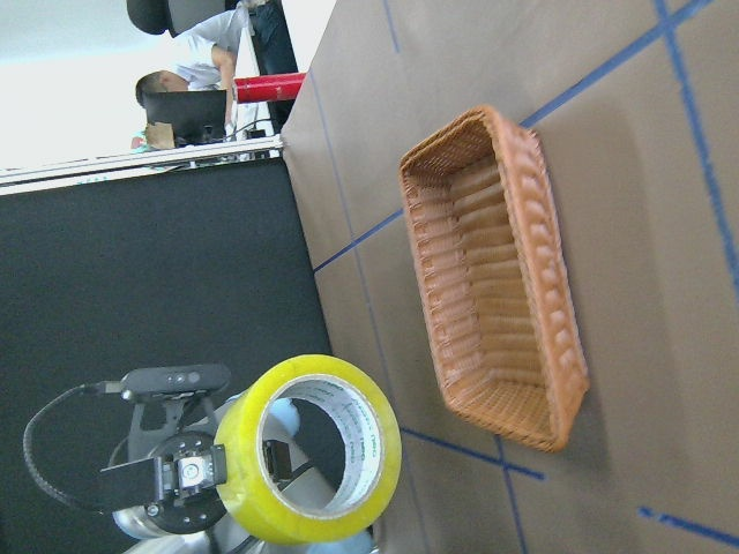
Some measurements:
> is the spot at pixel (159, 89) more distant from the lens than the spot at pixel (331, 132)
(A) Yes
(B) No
A
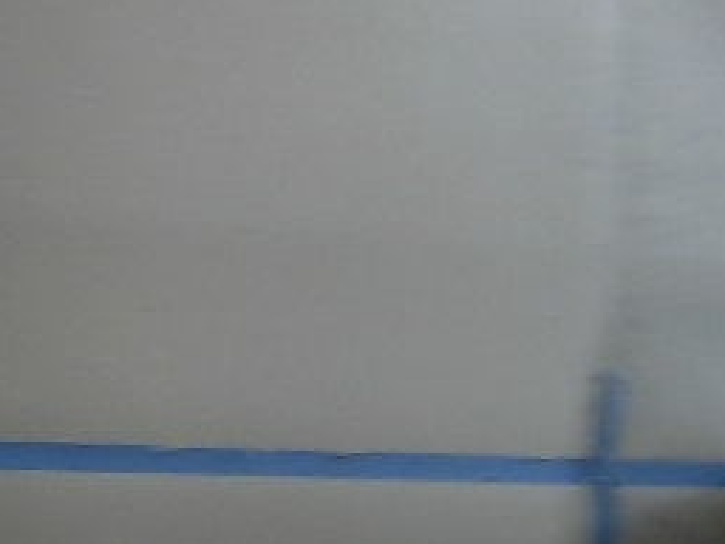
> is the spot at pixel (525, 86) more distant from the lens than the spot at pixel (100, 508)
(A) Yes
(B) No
A
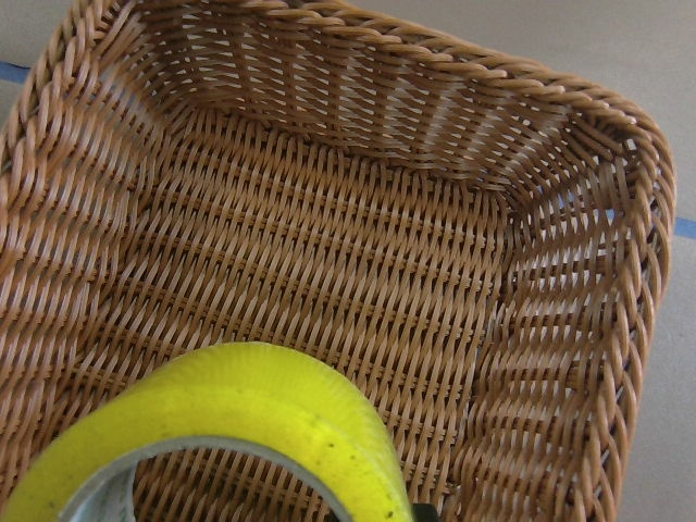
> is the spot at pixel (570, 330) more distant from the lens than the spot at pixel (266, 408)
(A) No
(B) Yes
B
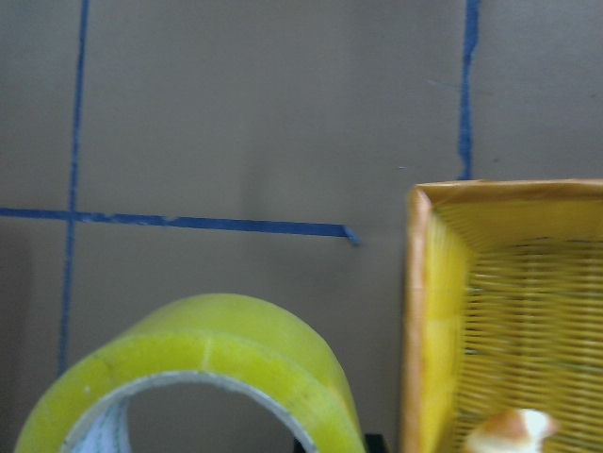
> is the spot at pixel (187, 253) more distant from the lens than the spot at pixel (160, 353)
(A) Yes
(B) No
A
